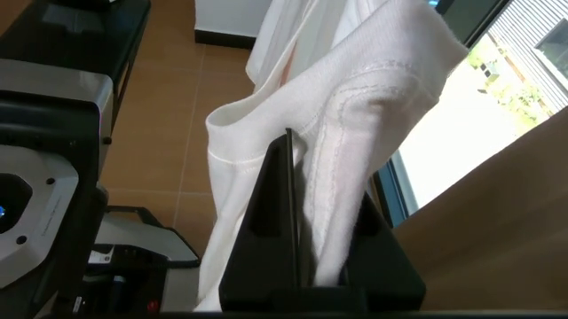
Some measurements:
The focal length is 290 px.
- camera-nearest of the surface at 560,182 and the surface at 108,213: surface at 560,182
- camera-nearest of the surface at 248,45 and the surface at 169,135: surface at 169,135
- camera-nearest of the surface at 427,247 and the surface at 31,82: surface at 31,82
